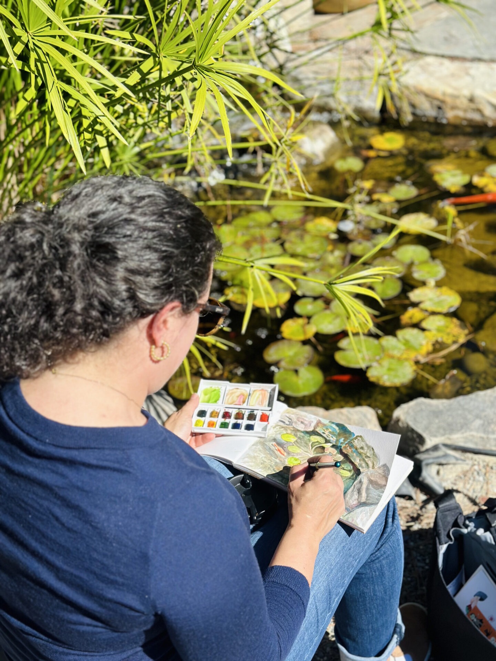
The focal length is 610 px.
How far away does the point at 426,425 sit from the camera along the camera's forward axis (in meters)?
1.85

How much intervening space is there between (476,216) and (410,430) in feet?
4.83

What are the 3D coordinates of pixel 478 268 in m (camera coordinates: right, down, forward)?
(0.99, -0.27, 2.64)

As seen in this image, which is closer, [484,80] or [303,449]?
[303,449]

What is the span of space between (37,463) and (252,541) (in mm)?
508

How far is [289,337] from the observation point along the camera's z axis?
2441 mm

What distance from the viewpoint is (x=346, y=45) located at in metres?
3.99

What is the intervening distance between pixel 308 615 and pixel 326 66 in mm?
3600

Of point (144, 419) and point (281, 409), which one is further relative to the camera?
point (281, 409)

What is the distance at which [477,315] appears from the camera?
2426 mm

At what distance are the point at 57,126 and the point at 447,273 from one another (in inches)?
67.0

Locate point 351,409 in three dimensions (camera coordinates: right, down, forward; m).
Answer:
(0.33, 0.25, 1.93)

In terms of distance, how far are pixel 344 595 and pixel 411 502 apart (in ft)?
1.78

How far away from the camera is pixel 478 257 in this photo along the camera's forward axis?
269 centimetres

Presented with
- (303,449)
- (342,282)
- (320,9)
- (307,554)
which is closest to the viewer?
(307,554)

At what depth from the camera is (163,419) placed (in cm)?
190

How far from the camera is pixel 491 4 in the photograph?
409cm

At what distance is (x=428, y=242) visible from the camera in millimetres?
2811

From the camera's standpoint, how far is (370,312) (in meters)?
2.50

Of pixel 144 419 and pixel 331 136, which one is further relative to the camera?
pixel 331 136

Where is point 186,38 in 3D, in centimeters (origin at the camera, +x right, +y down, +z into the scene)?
(-16, -76, 160)

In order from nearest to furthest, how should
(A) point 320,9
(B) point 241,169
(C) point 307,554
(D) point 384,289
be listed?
(C) point 307,554, (D) point 384,289, (B) point 241,169, (A) point 320,9

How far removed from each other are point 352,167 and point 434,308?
1.20 metres
